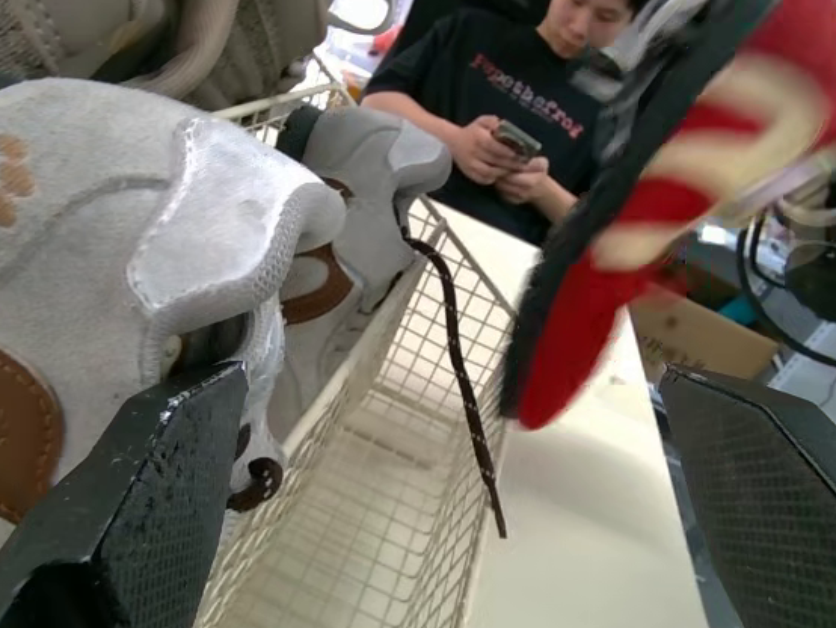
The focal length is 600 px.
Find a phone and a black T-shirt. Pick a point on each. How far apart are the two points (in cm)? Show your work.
Phone: pixel (513, 139), depth ≈ 97.3 cm
Black T-shirt: pixel (518, 95), depth ≈ 114.4 cm
Offset in the image plane ≈ 14.9 cm
Depth offset = 114.4 − 97.3 = 17.1 cm
Total distance = √(offset in the image plane² + depth offset²) = √(14.9² + 17.1²) = 22.7 cm
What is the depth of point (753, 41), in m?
0.15
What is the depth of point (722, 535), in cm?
8.2
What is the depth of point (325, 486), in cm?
33.4
